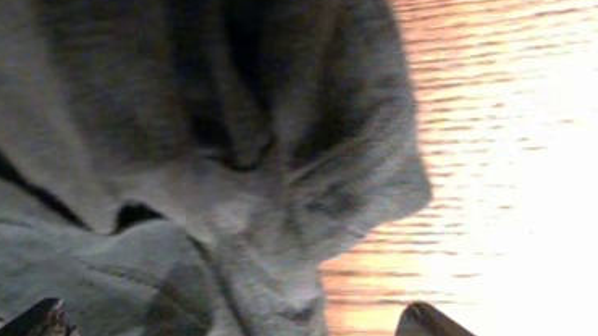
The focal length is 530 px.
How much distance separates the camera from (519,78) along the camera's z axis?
109 mm

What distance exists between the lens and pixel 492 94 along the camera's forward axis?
4.37 inches

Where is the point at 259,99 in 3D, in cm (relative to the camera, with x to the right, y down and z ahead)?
(-0.8, -1.4, 10.8)

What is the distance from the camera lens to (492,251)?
0.425 ft

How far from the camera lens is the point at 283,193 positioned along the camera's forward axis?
0.119 metres

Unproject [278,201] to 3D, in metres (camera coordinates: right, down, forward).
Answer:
(-0.005, 0.007, 0.120)

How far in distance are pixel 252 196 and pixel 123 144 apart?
0.103 ft

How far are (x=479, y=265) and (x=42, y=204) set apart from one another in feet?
0.355

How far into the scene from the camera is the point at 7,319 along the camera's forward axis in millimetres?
145

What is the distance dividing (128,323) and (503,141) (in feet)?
0.354

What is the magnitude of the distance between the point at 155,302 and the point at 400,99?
0.279 feet

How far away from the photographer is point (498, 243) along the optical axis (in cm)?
12.8

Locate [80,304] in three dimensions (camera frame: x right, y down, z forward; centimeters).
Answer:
(-6.2, 3.9, 14.5)

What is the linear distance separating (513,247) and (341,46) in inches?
2.49

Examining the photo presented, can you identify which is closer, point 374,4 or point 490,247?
point 374,4

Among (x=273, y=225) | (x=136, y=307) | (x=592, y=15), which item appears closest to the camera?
(x=592, y=15)

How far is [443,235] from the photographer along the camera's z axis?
12.9 centimetres

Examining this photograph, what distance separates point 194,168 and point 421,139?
0.050 m

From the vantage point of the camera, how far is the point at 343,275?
13.9cm

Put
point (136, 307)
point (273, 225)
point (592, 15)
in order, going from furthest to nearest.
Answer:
point (136, 307), point (273, 225), point (592, 15)

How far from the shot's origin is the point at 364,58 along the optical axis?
0.346 ft

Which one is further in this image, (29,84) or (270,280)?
(270,280)

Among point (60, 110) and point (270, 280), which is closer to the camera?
point (60, 110)
